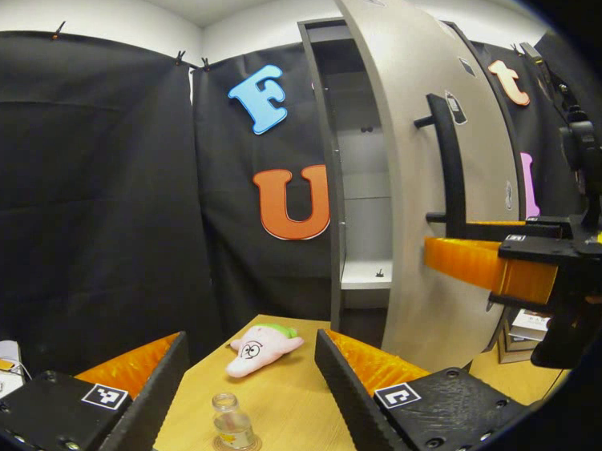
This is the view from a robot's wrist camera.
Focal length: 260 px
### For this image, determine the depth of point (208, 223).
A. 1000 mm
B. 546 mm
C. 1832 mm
A

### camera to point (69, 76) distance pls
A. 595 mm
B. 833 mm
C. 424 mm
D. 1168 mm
C

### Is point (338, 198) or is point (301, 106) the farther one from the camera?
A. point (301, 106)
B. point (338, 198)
A

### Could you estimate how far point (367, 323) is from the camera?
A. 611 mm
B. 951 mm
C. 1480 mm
A

